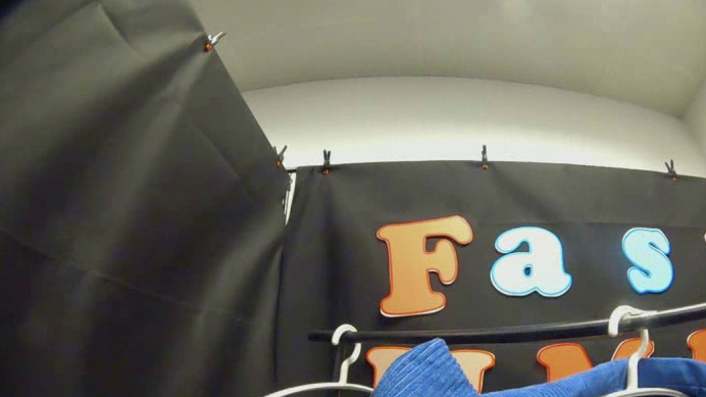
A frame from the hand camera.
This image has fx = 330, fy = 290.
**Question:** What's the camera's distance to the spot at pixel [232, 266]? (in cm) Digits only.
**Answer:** 72.6

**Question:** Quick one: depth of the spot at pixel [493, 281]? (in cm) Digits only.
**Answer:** 75.0

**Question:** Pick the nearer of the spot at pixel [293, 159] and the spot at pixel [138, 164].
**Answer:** spot at pixel [138, 164]

